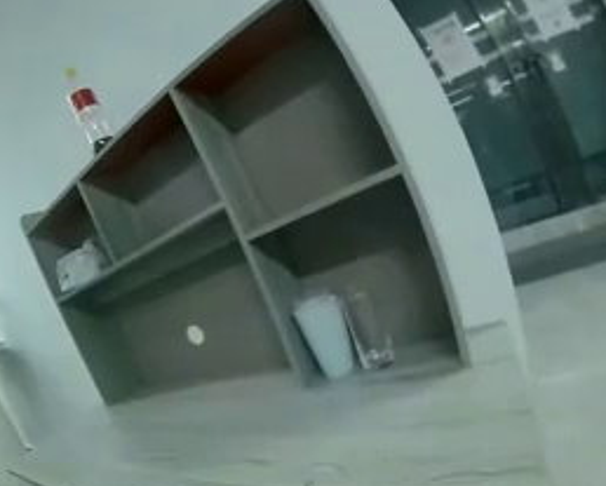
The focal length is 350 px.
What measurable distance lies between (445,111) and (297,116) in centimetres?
23.3

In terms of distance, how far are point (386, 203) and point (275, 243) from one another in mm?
197

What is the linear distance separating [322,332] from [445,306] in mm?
207

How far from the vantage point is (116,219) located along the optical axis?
71.5 centimetres

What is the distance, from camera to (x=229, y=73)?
0.60m

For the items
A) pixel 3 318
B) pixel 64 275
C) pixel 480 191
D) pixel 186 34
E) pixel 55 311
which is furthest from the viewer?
pixel 3 318

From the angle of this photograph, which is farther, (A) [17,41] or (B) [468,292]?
(A) [17,41]

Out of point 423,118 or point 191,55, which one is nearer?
point 423,118

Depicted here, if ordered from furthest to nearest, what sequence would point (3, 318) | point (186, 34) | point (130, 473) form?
point (3, 318) → point (186, 34) → point (130, 473)

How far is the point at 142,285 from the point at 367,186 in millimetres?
613

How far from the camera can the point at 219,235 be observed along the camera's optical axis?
0.72 meters

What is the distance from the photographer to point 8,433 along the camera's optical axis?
84.9 centimetres

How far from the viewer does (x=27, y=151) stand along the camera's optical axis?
86.3 cm

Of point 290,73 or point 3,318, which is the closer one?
point 290,73

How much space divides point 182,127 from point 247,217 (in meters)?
0.26

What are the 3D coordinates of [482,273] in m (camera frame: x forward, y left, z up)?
(0.580, -0.287, -0.040)

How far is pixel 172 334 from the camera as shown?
0.82m

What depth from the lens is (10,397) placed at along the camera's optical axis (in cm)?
132.0

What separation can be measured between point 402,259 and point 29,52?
42.79 inches

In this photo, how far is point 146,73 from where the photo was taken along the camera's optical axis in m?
0.68

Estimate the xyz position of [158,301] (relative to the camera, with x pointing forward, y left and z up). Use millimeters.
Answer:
(817, 351, -141)

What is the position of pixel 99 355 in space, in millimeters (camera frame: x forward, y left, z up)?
(831, 551, -307)

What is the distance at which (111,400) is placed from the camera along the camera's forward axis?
813 millimetres
